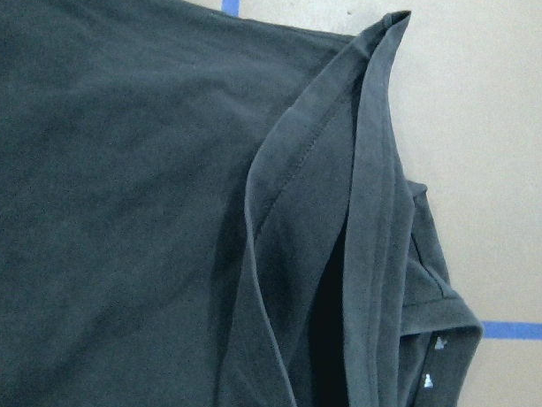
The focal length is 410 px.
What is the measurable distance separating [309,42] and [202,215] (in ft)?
0.397

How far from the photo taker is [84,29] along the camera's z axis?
0.210m

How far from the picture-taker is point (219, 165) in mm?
209

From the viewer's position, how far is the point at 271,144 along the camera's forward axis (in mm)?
205

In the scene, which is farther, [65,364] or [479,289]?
[479,289]

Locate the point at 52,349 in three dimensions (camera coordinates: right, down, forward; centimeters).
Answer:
(-9.6, 6.4, 18.0)

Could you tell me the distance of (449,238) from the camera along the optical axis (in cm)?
24.5

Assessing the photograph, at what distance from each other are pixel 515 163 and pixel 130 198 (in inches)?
9.42

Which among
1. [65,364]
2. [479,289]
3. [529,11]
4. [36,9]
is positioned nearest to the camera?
[65,364]

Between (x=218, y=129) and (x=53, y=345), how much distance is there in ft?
0.409

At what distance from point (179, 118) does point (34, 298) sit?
0.106m

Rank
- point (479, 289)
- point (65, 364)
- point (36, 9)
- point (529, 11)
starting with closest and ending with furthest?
point (65, 364) < point (36, 9) < point (479, 289) < point (529, 11)

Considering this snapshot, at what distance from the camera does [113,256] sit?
195mm

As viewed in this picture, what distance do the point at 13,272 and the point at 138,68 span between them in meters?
0.114

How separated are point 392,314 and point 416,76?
15.0 cm

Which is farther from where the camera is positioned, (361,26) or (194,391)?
(361,26)

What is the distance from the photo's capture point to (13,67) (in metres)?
0.196

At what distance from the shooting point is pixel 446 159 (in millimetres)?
254

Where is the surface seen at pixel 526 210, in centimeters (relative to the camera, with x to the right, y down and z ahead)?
(16.5, 0.4, 26.1)

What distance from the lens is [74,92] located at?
19.8 centimetres

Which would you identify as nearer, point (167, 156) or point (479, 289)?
point (167, 156)

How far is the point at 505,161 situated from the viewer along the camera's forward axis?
0.865 feet

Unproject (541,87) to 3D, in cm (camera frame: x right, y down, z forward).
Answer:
(18.9, -8.1, 28.1)
